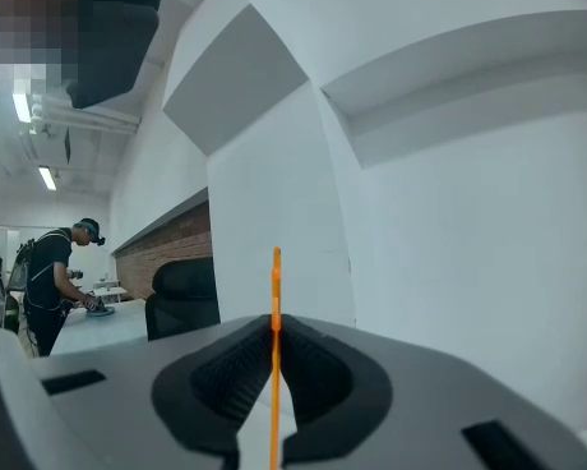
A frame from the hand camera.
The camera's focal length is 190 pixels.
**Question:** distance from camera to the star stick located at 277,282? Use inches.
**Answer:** 5 in

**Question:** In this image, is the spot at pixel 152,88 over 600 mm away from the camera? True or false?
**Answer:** true

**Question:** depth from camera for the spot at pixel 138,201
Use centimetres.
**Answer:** 138 cm

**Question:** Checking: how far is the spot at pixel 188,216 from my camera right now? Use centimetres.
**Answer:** 102 cm

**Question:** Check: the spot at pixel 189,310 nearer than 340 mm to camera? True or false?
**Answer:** false

